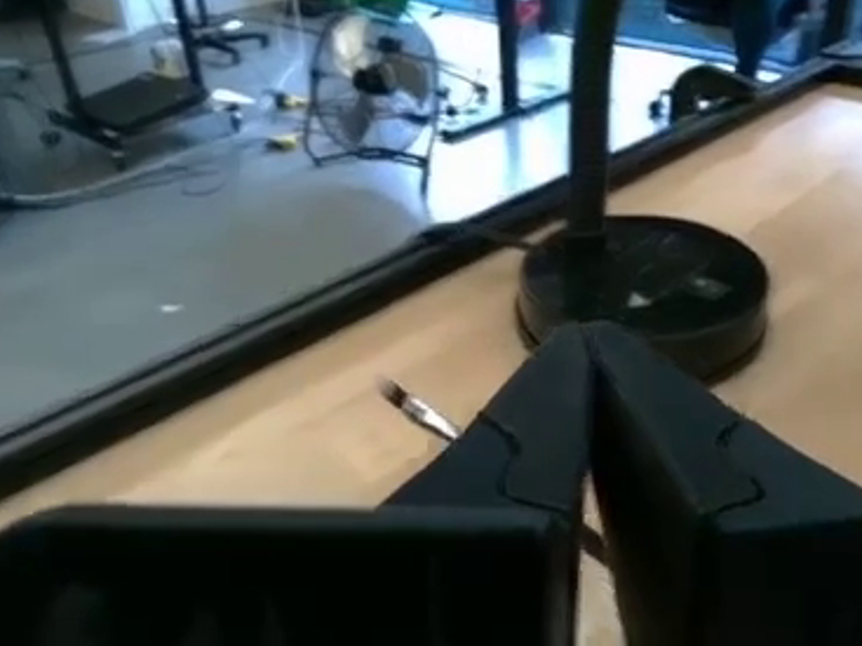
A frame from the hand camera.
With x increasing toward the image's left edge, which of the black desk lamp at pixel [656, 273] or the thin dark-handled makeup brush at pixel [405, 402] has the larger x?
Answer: the thin dark-handled makeup brush
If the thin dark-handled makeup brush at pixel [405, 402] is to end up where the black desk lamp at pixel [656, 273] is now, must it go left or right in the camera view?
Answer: right
